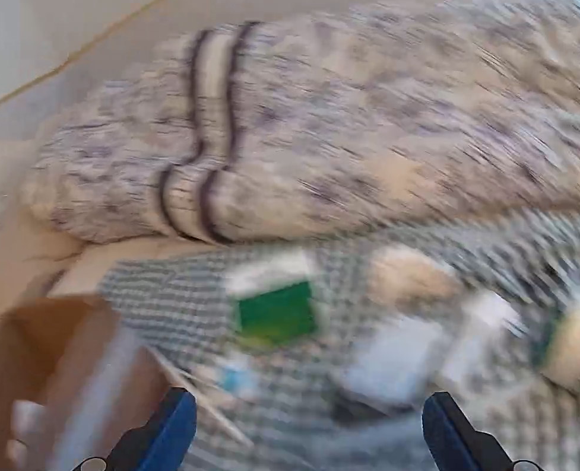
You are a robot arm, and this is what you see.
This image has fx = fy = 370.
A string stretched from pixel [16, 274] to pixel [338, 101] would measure 84 cm.
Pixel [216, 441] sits 31 cm from the camera.
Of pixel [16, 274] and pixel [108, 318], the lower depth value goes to pixel [108, 318].
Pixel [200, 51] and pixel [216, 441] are 80 cm apart.
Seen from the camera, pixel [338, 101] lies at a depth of 67 cm.
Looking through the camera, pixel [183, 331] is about 46 cm away.
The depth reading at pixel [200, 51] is 77 cm.
